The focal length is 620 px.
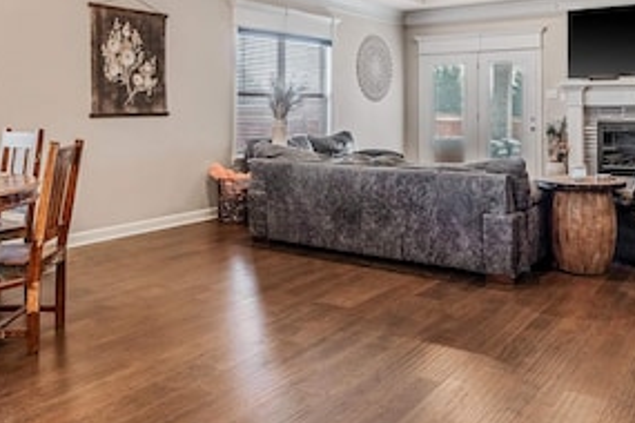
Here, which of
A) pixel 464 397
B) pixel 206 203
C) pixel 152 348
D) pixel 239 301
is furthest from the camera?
pixel 206 203

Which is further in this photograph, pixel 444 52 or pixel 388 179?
pixel 444 52

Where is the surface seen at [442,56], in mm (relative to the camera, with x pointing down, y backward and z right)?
(-2338, -8921, 1872)

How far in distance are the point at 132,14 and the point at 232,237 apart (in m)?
2.24

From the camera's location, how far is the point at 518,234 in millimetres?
3944

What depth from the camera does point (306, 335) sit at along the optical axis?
10.6 ft

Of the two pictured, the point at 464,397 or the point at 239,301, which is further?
the point at 239,301

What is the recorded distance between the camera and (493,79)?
8.49 m

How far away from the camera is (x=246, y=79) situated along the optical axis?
6.79 m

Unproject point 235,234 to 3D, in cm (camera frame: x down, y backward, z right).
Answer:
(18, -575, -75)

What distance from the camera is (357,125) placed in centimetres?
846

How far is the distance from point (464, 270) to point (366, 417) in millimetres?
2075

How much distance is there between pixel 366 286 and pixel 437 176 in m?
0.87

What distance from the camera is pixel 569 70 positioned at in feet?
25.1

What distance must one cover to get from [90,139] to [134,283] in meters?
1.80

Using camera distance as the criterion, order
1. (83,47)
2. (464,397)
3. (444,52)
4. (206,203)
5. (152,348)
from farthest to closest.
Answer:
(444,52), (206,203), (83,47), (152,348), (464,397)

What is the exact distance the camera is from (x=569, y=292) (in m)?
3.85

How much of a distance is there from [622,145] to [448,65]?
2.69m

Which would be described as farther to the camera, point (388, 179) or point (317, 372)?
point (388, 179)

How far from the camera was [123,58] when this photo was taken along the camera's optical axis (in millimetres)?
5535

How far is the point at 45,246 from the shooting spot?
3191 millimetres

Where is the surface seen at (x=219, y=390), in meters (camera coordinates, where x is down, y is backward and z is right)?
(0.72, -2.66, -0.40)

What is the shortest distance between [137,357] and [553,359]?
1.92 meters
